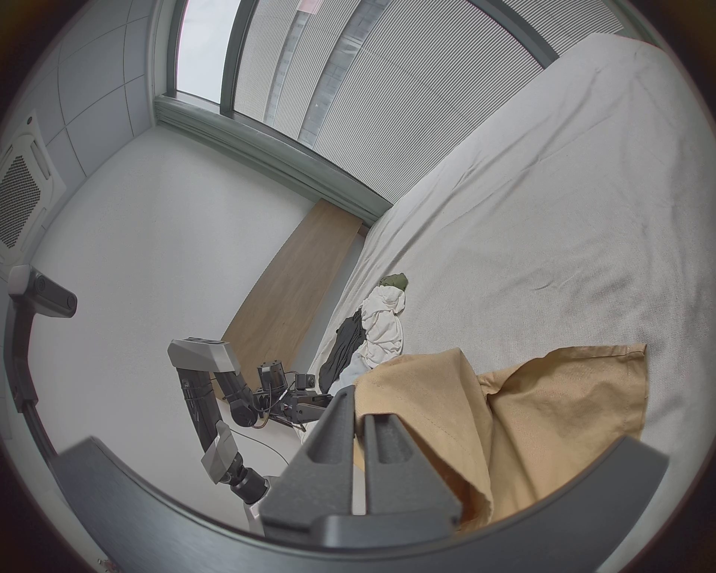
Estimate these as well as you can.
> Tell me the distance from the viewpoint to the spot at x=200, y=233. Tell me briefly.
Around 102.4 cm.
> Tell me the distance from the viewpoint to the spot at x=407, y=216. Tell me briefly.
Around 89.8 cm.
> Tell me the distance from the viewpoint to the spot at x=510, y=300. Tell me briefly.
Around 25.2 cm.
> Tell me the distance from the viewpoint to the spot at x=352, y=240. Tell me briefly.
Around 141.6 cm.
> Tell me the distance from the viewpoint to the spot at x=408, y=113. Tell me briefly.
Around 85.4 cm.
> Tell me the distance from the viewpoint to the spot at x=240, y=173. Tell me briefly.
Around 128.3 cm.
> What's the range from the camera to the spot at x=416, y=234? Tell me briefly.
67.5 cm, roughly.
